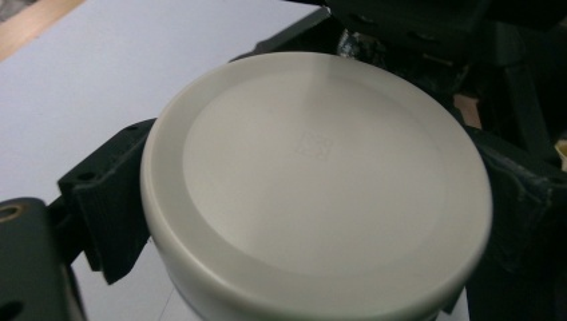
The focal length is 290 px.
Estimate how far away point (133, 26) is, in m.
0.38
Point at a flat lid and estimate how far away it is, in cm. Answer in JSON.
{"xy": [314, 181], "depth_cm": 7.2}
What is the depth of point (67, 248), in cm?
6.9
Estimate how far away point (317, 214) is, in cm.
6.7
